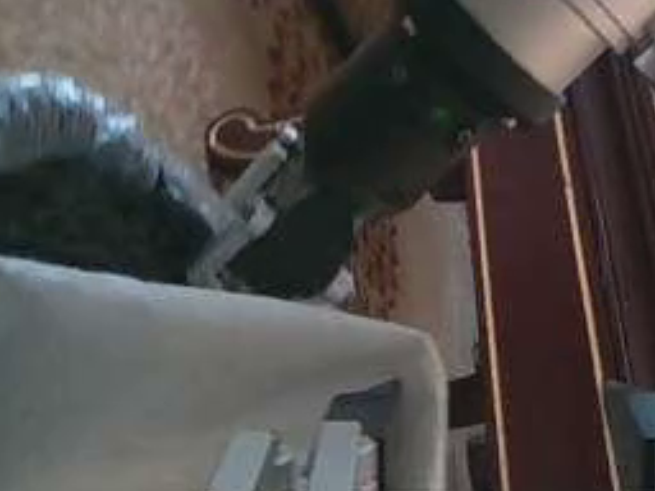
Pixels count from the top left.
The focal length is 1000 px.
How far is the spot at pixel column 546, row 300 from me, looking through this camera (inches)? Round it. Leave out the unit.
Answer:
36
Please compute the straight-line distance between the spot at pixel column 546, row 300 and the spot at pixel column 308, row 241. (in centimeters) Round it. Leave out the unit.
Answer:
64
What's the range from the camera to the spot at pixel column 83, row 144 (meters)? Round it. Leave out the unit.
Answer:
0.28
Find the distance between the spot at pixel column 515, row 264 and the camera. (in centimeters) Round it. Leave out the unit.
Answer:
94
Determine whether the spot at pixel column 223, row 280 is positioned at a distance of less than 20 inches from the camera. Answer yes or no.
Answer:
Yes
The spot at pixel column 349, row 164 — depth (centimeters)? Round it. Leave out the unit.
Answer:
31
